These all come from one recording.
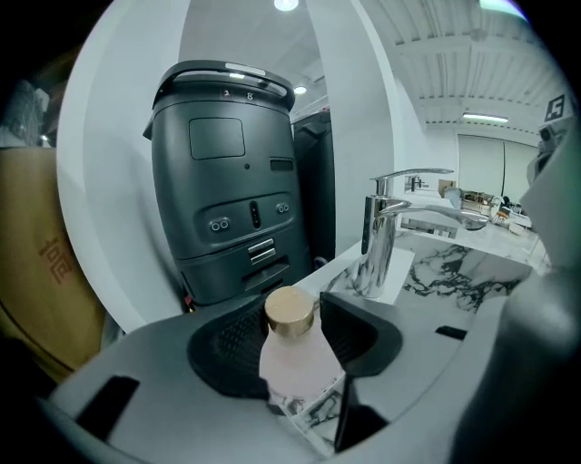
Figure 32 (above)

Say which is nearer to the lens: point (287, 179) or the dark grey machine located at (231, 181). the dark grey machine located at (231, 181)
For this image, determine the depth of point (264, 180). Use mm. 450 mm
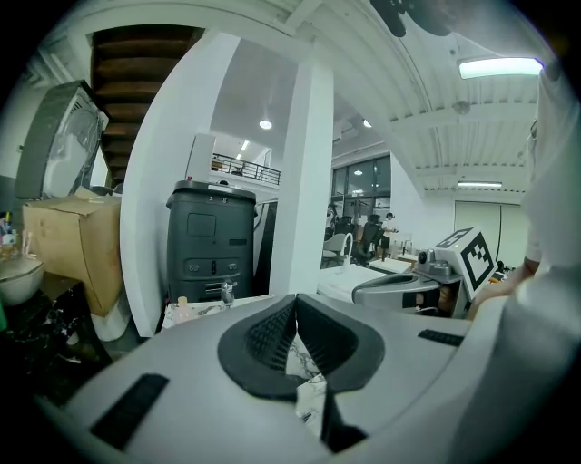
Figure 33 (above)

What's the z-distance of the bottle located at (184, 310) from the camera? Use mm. 401 mm
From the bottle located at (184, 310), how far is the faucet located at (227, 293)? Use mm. 206 mm
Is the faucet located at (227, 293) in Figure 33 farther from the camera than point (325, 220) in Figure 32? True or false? false
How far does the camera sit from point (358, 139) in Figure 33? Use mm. 5012 mm
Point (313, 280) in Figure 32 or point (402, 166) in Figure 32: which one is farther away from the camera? point (402, 166) in Figure 32
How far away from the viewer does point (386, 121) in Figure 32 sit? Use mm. 324 mm
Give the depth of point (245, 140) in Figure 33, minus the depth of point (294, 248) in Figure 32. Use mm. 4563 mm
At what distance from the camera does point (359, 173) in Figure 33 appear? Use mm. 6007 mm
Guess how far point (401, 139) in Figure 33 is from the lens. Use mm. 1627 mm
